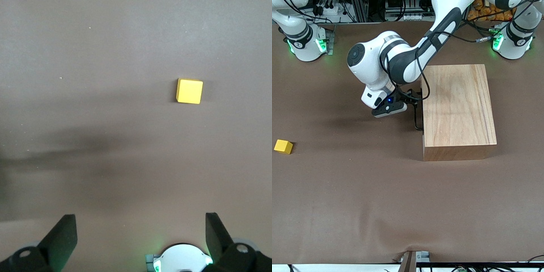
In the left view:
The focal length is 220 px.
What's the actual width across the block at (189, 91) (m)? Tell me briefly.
0.056 meters or so.
